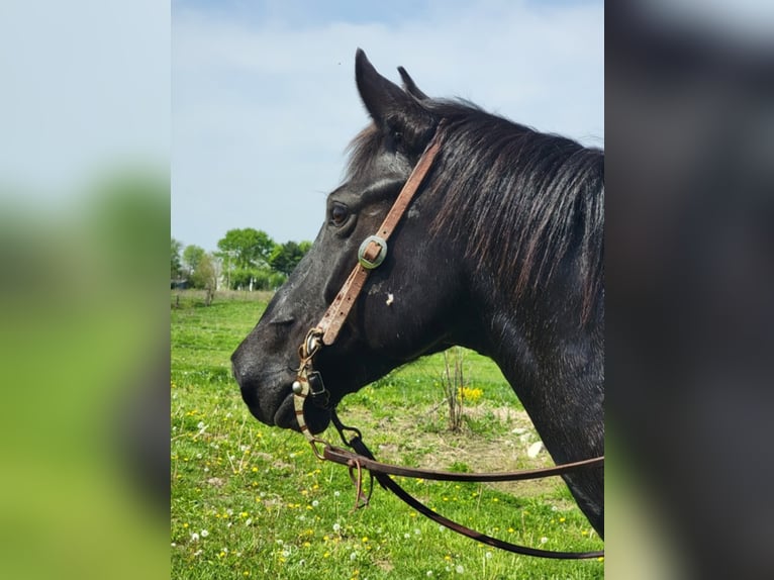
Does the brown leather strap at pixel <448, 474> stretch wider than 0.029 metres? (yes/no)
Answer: No.
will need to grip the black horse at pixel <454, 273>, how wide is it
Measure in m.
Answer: 0.63
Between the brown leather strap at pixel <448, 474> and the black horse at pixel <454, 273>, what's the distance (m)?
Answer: 0.35
